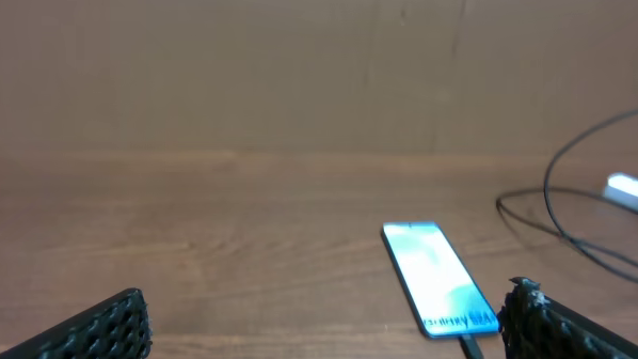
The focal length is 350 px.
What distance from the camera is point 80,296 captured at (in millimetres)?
323

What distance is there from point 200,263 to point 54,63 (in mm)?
405

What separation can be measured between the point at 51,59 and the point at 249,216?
39.0cm

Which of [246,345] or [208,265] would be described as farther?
[208,265]

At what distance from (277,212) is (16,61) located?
0.45 meters

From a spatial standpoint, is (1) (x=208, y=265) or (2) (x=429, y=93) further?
(2) (x=429, y=93)

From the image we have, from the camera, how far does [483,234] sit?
44.4 centimetres

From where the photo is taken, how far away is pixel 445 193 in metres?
0.53

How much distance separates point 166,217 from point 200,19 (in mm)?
295

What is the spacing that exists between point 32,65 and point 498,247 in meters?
0.70

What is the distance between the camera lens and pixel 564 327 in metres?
0.07

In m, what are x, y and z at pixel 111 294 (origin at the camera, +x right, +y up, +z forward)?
(-0.200, -0.111, 0.328)

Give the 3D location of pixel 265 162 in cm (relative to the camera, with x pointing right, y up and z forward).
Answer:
(-9.0, 2.7, 57.7)

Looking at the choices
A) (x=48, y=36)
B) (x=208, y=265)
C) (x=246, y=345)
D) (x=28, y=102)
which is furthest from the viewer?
(x=28, y=102)

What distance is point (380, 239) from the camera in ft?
1.39

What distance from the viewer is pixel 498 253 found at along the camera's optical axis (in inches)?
16.26

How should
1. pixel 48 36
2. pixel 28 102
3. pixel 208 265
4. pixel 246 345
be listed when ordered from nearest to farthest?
pixel 246 345 → pixel 208 265 → pixel 48 36 → pixel 28 102

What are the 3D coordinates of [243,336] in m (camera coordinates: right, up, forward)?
(-0.066, -0.137, 0.300)

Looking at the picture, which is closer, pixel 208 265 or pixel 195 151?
pixel 208 265

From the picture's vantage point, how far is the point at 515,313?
8.7 cm

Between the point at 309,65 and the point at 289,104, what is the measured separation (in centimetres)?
7.2

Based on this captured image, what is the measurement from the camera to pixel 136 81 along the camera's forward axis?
54.3cm

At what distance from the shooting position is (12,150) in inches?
22.27
